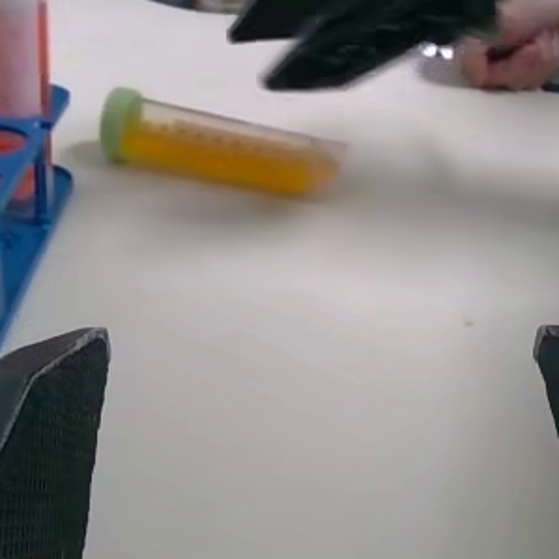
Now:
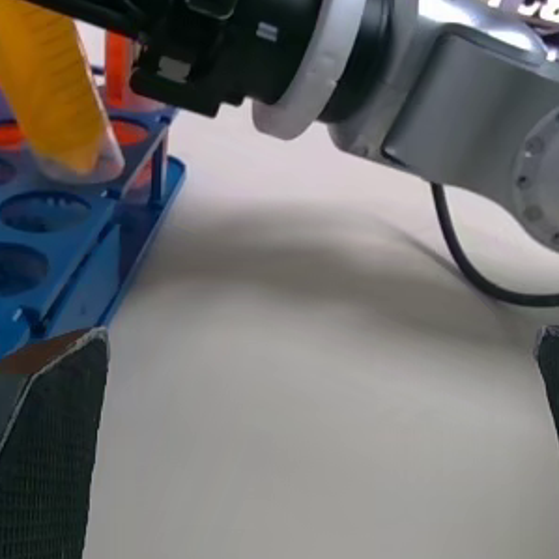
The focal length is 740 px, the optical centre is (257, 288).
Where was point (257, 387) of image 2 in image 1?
[169, 406]
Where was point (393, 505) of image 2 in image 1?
[328, 519]
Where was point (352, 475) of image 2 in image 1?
[281, 492]
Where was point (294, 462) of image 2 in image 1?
[217, 485]
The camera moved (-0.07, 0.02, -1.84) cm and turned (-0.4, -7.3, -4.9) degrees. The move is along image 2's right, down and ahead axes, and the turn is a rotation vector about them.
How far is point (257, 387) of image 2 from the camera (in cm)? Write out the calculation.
Same point in image 1: (169, 406)
Lens distortion: small
With the camera's turn undone = (169, 406) rotated by (0.4, 7.3, 4.9) degrees = (254, 396)
Parallax in y = 396 − 387 = 9 px, too small to triangulate
Depth ≈ 24.3 cm
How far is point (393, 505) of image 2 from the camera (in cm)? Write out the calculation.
Same point in image 1: (328, 519)
Lens distortion: small
With the camera's turn undone = (328, 519) rotated by (0.4, 7.3, 4.9) degrees = (404, 527)
Parallax in y = 527 − 505 = 22 px
Pixels from centre = 527 − 288 = 239 px
Depth = (focal length × move down − pixels from centre × move ahead) ÷ parallax = (740 × 0.02 − 239 × (-1.84)) ÷ 22 = (14.8 − (-439.76)) ÷ 22 = 454.56 ÷ 22 = 20.7 cm
